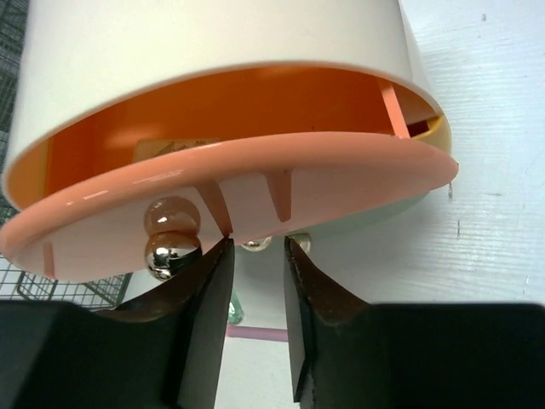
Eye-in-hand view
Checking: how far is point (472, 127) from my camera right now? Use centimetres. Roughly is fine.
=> 28 cm
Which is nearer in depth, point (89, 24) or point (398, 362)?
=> Point (398, 362)
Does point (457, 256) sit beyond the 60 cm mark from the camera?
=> No
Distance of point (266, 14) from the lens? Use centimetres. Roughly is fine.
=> 10 cm
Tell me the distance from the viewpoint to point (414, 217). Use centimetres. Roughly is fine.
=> 29 cm
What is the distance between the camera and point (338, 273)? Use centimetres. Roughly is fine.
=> 31 cm
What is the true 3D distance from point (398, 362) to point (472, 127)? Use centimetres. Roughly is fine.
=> 31 cm
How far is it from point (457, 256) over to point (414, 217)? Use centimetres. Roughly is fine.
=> 5 cm
